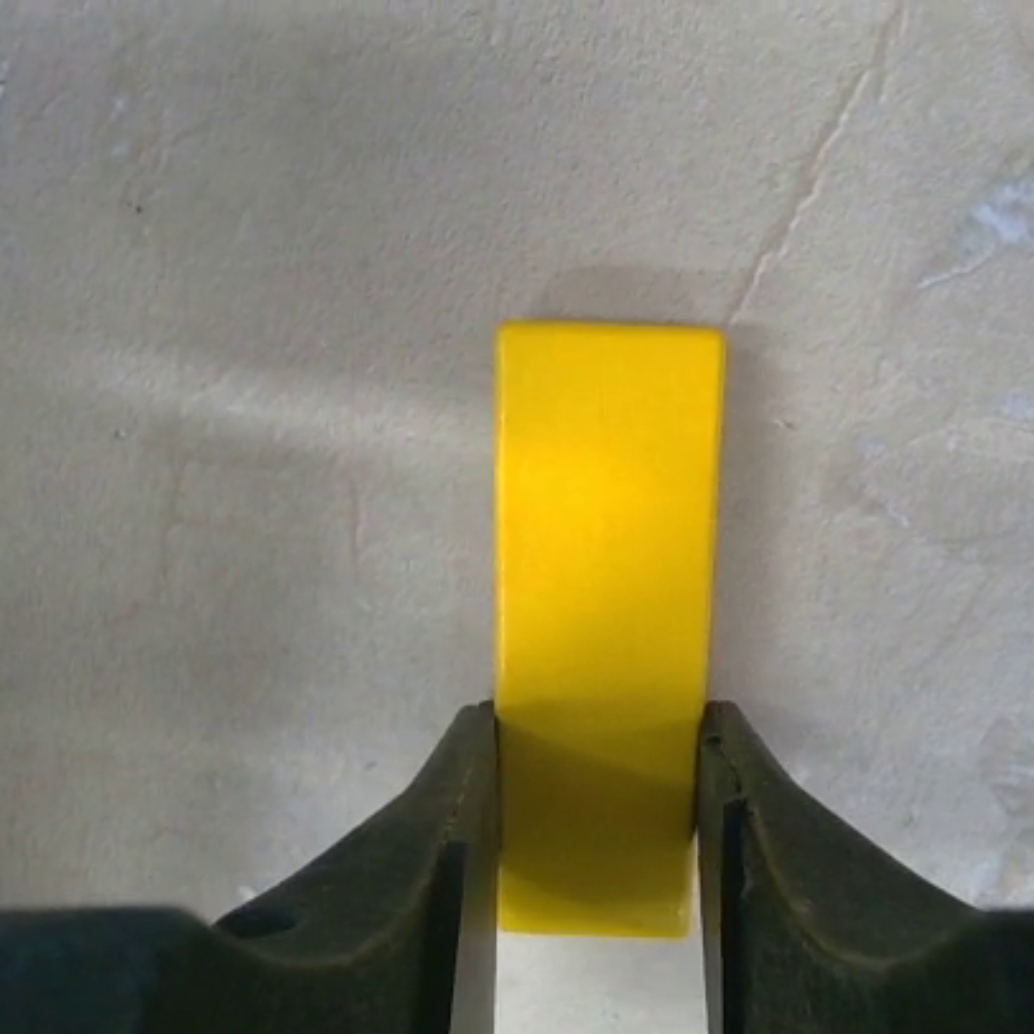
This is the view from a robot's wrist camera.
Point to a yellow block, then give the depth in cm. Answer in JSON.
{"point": [604, 510], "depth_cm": 13}
